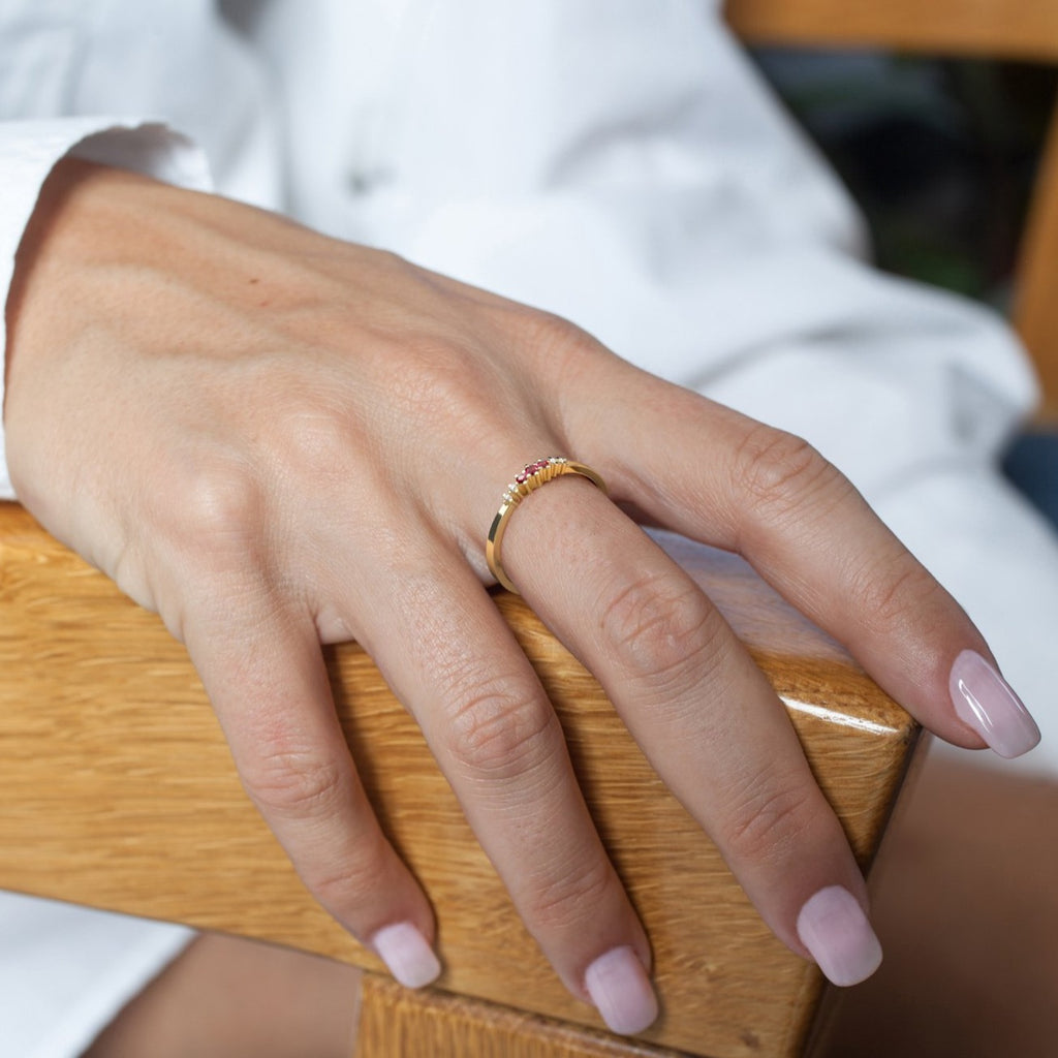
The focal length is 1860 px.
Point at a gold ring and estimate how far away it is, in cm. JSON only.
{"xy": [520, 494], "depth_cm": 26.9}
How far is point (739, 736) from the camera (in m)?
0.249
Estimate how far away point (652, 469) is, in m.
0.282
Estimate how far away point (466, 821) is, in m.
0.267
